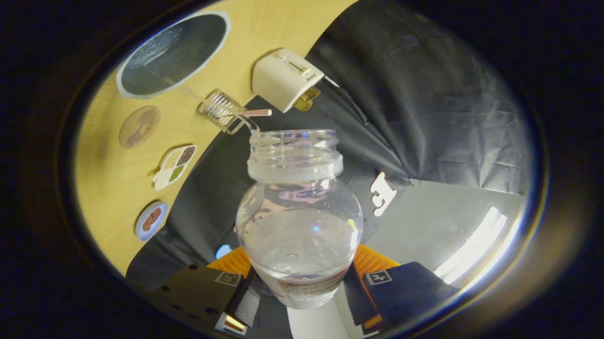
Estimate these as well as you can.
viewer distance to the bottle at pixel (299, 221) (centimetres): 7
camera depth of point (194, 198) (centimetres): 60
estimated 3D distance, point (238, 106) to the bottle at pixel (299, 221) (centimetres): 34
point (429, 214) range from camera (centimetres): 107
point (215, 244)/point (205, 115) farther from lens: point (215, 244)
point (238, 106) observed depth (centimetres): 29
